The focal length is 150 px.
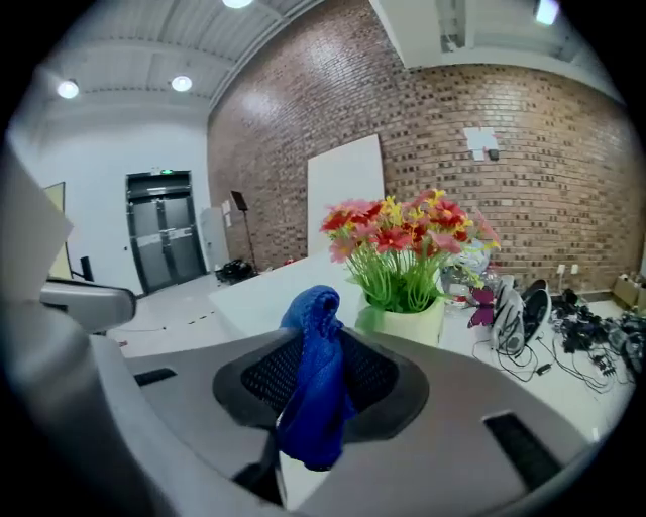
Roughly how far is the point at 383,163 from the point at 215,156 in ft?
14.970

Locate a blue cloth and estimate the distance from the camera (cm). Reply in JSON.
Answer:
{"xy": [315, 378], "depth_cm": 8.1}

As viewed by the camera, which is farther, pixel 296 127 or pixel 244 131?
pixel 244 131

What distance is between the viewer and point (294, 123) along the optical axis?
1.763 metres

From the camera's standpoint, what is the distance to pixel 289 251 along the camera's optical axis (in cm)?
238.7

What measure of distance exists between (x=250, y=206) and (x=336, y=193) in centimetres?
197.5

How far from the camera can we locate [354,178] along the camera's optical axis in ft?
4.628

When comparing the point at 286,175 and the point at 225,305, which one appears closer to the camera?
the point at 225,305

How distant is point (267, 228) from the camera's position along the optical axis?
8.422 feet

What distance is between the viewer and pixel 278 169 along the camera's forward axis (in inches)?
83.55

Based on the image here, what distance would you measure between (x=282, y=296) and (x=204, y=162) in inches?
228.65

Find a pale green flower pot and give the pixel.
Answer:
(408, 324)

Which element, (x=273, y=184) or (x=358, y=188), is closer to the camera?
(x=358, y=188)

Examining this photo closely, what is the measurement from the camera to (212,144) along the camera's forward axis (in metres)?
3.354

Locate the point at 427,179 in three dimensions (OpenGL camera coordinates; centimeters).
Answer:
(96.2, 70.3, -116.2)

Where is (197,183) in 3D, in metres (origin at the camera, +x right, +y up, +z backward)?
(-3.848, 2.196, -3.600)

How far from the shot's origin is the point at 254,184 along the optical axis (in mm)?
2517

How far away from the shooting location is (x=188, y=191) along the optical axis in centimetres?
342.4

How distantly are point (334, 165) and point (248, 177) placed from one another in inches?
77.05
